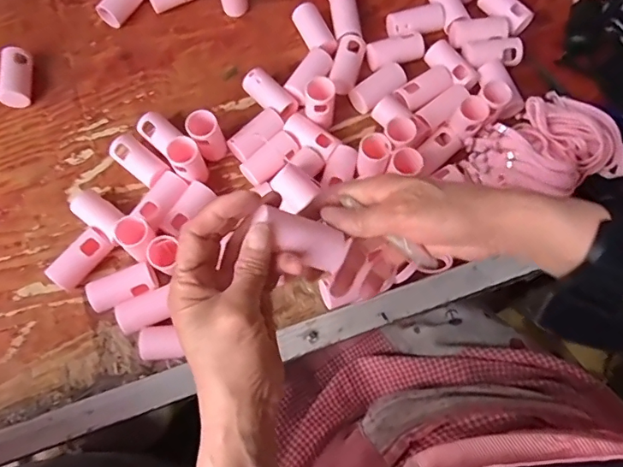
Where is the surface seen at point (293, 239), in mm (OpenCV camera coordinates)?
(-12, 4, 315)

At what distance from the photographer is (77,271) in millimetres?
475

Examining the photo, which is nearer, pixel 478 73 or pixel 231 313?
pixel 231 313

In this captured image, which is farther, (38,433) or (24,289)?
(24,289)

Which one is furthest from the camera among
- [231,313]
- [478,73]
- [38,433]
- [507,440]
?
[478,73]

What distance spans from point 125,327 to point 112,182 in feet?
0.562

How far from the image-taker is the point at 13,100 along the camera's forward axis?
54.4 cm

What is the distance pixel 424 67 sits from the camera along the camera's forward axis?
56.8 centimetres

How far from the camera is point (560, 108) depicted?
0.525 metres

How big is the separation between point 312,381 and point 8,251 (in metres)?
0.361

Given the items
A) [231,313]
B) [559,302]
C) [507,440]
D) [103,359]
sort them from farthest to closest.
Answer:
[103,359] > [559,302] > [231,313] > [507,440]

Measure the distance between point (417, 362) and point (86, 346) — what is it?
0.339 meters

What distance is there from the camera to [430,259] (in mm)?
365

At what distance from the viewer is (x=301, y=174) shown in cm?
47.2

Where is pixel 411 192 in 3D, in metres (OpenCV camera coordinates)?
(0.065, -0.027, 0.312)

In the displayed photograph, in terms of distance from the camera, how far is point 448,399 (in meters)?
0.440

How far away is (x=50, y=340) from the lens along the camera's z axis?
0.477 metres

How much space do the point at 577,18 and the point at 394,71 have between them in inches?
9.12

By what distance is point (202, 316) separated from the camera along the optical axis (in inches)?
11.11

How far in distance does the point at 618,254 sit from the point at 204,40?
0.501m

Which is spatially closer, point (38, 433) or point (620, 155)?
point (38, 433)

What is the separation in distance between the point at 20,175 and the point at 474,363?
20.80 inches

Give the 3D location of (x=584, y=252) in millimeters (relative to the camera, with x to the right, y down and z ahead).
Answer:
(171, 12, 299)
